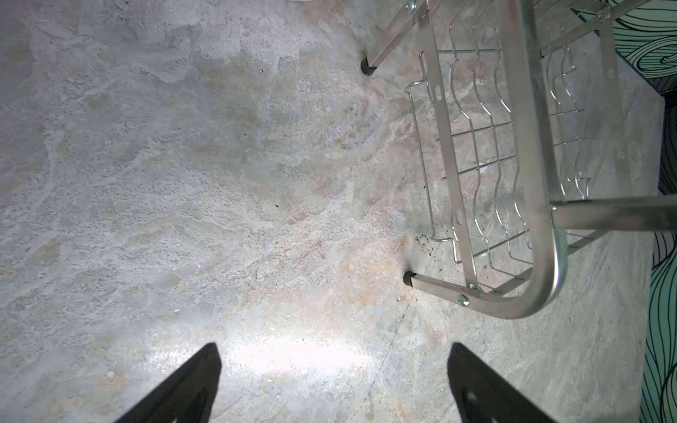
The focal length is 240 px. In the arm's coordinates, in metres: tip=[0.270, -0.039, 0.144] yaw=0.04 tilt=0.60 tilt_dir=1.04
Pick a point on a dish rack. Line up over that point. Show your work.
Dish rack: at (537, 206)
Where the gripper would land: (280, 279)
Error right in the image ≈ 0.118 m
Error up in the image ≈ 0.056 m
Image right, in the arm's axes = (cos(yaw), sin(yaw)) = (cos(0.04), sin(0.04)) = (0.999, 0.040)
Image up, in the arm's axes = (-sin(yaw), cos(yaw)) = (-0.040, 0.999)
Move = error right × image right + error up × image up = 0.118 × (0.999, 0.040) + 0.056 × (-0.040, 0.999) = (0.116, 0.061) m
Goal = tip + move = (0.270, -0.039) + (0.116, 0.061) = (0.386, 0.022) m
Distance to move = √(0.116² + 0.061²) = 0.131 m
Already lined up (within 0.02 m)? 0.131 ≥ 0.02, so no
